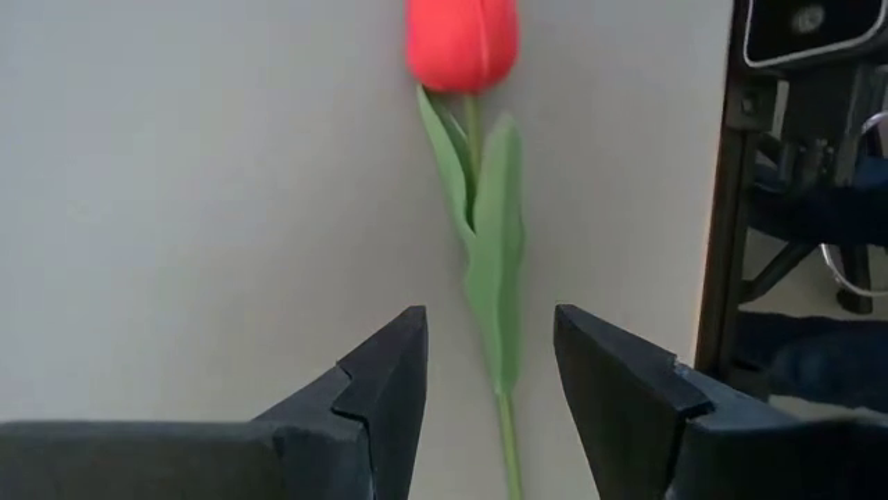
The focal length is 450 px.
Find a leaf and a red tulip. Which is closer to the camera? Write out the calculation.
Leaf: at (497, 245), depth ~ 14.0 cm
Red tulip: at (461, 29), depth ~ 11.6 cm
Depths: 11.6 < 14.0
Closer to the camera: red tulip
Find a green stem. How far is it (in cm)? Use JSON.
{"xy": [504, 397], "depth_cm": 16.0}
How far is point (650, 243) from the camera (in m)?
0.167
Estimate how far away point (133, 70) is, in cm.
12.0
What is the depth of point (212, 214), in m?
0.130
